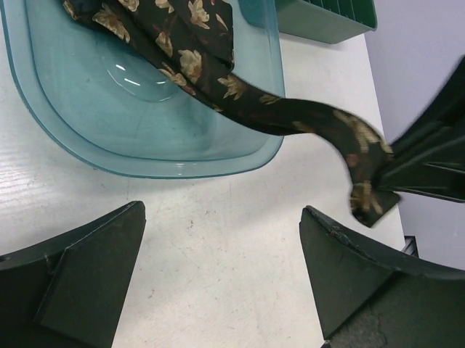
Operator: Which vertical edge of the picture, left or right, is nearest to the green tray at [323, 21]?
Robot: Right.
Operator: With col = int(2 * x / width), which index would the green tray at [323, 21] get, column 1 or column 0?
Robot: Column 1.
